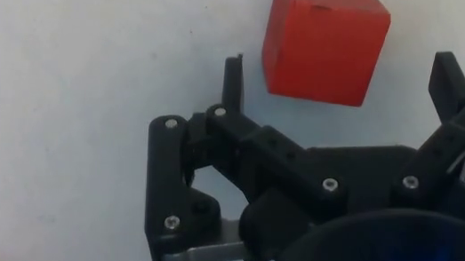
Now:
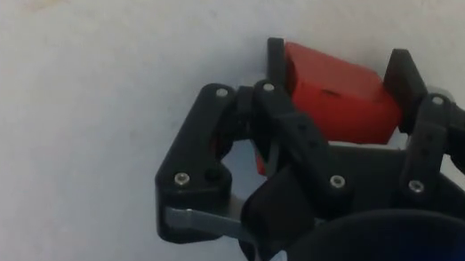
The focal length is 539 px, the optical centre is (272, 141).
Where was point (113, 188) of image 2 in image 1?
[135, 108]
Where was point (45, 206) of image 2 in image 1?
[70, 122]
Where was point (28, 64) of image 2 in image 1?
out of view
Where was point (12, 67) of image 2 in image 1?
out of view
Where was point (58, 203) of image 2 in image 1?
[82, 120]
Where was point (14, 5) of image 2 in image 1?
out of view
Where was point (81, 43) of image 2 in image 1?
out of view
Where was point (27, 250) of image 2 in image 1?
[50, 165]
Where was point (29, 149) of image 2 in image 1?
[58, 64]
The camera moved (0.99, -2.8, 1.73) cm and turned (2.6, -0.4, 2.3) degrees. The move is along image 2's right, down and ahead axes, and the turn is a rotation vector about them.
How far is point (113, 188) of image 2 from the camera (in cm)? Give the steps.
Match in image 1: (135, 108)
Lens distortion: small
With the camera's turn undone = (135, 108) rotated by (-2.6, 0.4, -2.3) degrees = (138, 138)
Parallax in y = 138 - 188 = -50 px
Pixels from centre = 138 - 141 = -3 px
Depth = (focal length * move down - pixels from centre * move ahead) / parallax = (539 * (-2.8) - (-3) * 1.73) / (-50) = (-1509.2 - (-5.19)) / (-50) = -1504.01 / (-50) = 30.1 cm
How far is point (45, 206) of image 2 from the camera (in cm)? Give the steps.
Match in image 1: (70, 122)
Lens distortion: small
With the camera's turn undone = (70, 122) rotated by (-2.6, 0.4, -2.3) degrees = (74, 155)
Parallax in y = 155 - 206 = -51 px
Pixels from centre = 155 - 141 = 14 px
Depth = (focal length * move down - pixels from centre * move ahead) / parallax = (539 * (-2.8) - 14 * 1.73) / (-51) = (-1509.2 - 24.22) / (-51) = -1533.42 / (-51) = 30.1 cm
